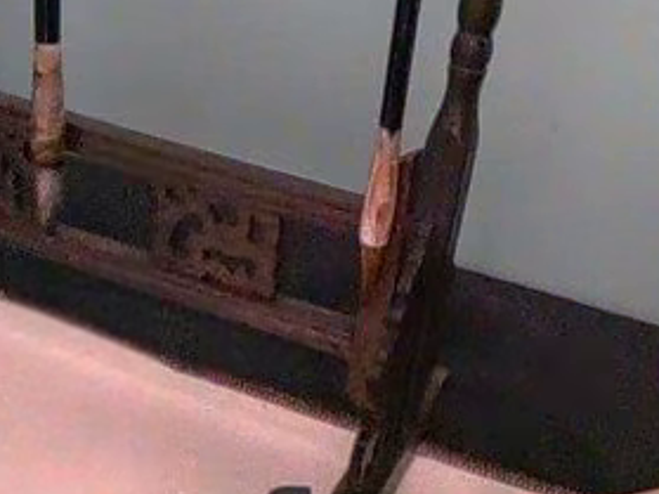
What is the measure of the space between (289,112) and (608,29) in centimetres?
17.5

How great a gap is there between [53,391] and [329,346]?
0.116m

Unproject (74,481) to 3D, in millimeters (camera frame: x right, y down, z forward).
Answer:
(-85, 79, 332)

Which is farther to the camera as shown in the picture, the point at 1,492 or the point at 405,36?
the point at 1,492

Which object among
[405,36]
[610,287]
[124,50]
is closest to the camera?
[405,36]

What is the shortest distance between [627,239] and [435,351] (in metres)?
0.166

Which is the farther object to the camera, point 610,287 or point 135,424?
point 610,287

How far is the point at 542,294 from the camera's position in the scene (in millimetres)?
471

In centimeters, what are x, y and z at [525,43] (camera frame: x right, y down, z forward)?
(9.4, -9.7, 43.5)

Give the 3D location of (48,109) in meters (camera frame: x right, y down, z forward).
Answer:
(-0.092, -0.046, 0.322)

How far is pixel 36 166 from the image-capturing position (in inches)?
13.17

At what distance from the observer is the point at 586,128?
1.436ft

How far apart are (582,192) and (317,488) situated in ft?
0.679

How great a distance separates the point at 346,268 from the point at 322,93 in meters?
0.092

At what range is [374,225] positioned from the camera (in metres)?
0.284

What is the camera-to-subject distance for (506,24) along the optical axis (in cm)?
43.5

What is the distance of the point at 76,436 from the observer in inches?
13.74

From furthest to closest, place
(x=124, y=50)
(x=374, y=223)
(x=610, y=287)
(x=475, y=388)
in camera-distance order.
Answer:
1. (x=124, y=50)
2. (x=610, y=287)
3. (x=475, y=388)
4. (x=374, y=223)

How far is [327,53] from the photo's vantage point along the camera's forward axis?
480 millimetres

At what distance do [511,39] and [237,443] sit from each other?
0.742ft

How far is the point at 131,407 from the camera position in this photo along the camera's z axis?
0.363m

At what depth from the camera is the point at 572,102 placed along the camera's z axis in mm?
436

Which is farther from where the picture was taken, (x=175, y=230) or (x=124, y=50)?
(x=124, y=50)
